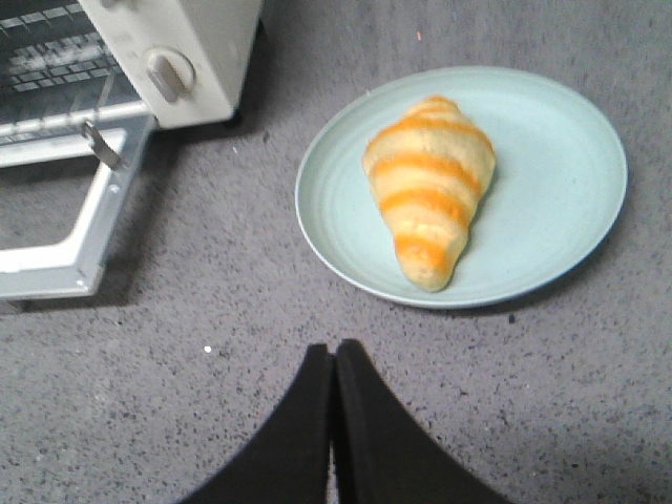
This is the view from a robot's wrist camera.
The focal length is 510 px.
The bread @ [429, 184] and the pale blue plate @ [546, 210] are 0.076 m apart.
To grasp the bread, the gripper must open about 0.077 m.
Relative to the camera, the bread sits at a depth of 0.300 m.
